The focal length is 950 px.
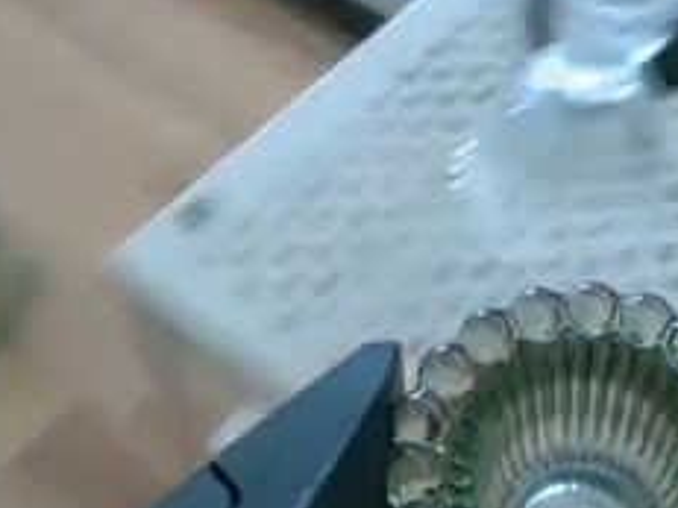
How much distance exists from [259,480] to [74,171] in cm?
44.6

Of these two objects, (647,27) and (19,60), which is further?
(19,60)

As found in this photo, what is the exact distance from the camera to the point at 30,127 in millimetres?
516

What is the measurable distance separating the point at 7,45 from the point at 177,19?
0.09 meters

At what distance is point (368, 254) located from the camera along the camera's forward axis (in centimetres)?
27.6

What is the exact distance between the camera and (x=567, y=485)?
9.7 centimetres

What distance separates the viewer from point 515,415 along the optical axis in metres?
0.10

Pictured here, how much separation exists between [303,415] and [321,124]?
22.7cm

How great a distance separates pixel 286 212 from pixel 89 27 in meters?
0.32

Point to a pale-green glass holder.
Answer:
(588, 456)

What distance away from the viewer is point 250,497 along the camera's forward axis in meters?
0.07

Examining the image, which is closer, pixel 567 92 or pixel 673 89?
pixel 567 92

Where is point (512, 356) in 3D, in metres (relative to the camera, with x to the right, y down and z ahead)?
(0.018, 0.011, 0.097)

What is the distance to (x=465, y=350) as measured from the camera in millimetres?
97

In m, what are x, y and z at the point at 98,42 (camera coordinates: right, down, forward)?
(-0.129, -0.117, 0.549)

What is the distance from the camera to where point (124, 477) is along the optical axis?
407 mm

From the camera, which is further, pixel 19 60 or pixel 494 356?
pixel 19 60

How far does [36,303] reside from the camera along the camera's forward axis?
1.498 ft
